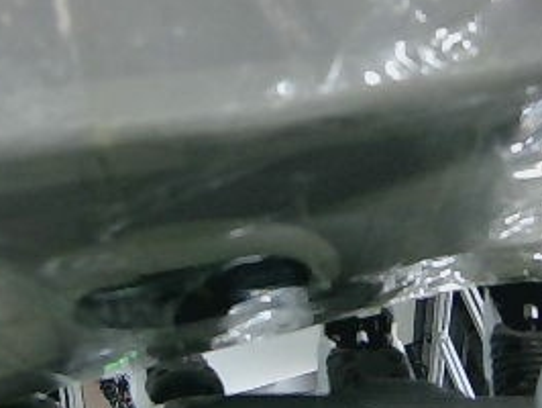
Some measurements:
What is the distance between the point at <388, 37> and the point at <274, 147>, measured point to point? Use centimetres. Around 2.0 cm.
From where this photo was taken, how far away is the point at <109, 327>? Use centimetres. Roughly 16.2 cm.
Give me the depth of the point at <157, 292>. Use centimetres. About 15.5 cm from the camera.
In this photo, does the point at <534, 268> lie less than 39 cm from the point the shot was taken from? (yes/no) Yes.
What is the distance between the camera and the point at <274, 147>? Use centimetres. 11.8 cm from the camera.
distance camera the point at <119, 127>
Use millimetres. About 111 mm from the camera.
